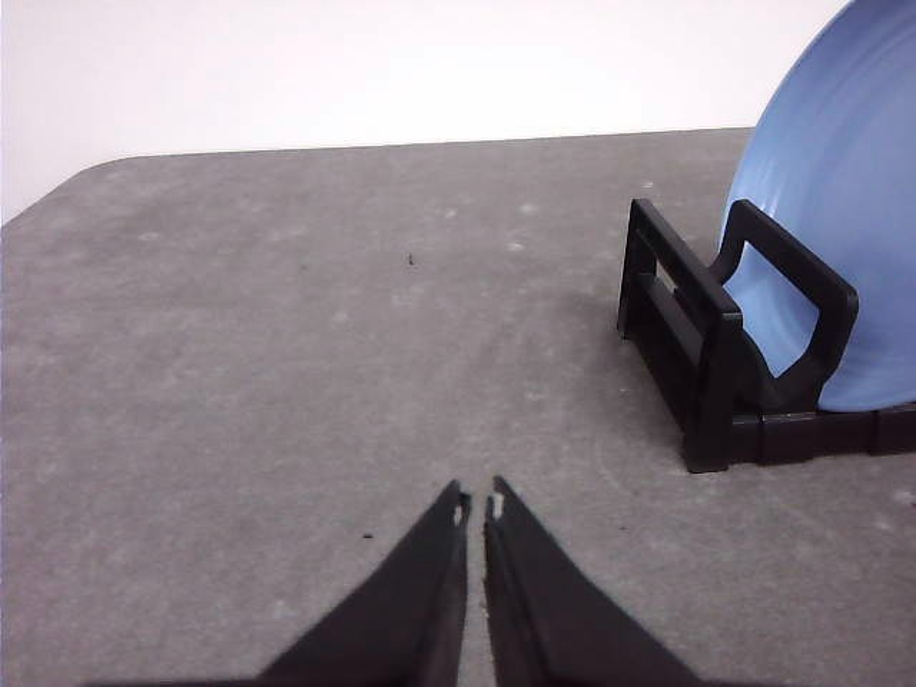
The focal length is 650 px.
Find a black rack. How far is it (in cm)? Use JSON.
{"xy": [739, 414], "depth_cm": 27.8}
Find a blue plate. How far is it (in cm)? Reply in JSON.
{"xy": [827, 163], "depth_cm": 33.9}
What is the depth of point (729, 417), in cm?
26.9
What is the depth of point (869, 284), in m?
0.299
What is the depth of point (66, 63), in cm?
64.6
